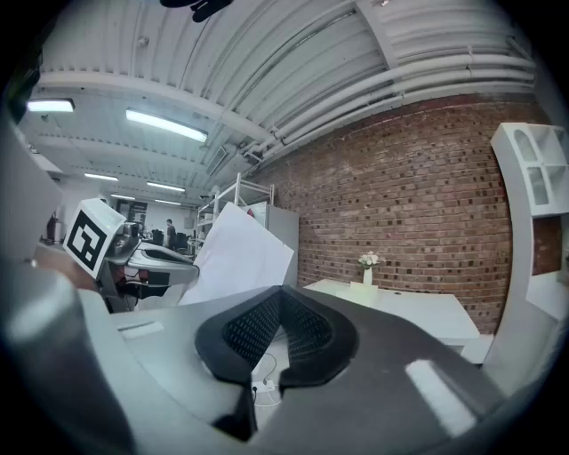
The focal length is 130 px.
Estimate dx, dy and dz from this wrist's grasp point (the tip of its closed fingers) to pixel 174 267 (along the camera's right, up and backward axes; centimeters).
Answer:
(-15.4, -1.2, -5.5)

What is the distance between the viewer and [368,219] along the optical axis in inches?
45.07

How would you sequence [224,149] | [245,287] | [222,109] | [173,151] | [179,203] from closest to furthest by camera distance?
[245,287] < [222,109] < [224,149] < [173,151] < [179,203]

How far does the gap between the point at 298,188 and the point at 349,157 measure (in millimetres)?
775

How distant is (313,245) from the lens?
155.2 centimetres

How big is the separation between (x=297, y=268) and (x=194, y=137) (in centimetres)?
229.3

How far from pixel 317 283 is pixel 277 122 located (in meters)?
2.28

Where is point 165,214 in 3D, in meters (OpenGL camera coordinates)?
(-4.647, 0.328, -4.306)

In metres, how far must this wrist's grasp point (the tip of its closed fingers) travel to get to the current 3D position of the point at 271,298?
0.02

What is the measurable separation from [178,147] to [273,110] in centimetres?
221.6

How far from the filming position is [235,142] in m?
2.27

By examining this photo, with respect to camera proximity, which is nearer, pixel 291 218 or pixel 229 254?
pixel 229 254

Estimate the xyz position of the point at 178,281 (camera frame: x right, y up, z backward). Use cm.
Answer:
(-16.0, -8.9, -16.4)

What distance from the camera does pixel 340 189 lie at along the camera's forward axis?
1383 millimetres

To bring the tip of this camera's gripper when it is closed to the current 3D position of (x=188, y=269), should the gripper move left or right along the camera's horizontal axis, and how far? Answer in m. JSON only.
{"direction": "left", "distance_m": 0.142}

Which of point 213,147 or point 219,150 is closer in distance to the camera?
point 219,150

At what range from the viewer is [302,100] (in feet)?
4.59

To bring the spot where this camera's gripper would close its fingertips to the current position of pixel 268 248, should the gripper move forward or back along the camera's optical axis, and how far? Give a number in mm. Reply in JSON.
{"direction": "forward", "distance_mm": 155}

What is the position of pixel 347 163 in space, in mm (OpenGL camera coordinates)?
(710, 669, -1346)

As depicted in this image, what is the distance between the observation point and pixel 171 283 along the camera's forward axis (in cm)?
15.5

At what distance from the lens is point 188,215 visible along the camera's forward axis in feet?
15.57

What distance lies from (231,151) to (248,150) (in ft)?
1.15

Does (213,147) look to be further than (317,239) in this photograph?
Yes

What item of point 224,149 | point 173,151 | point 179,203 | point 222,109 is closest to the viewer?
point 222,109

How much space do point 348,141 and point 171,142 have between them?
3236 mm

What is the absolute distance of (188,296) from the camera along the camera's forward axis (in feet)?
0.60

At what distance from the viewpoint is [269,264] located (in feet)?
0.83
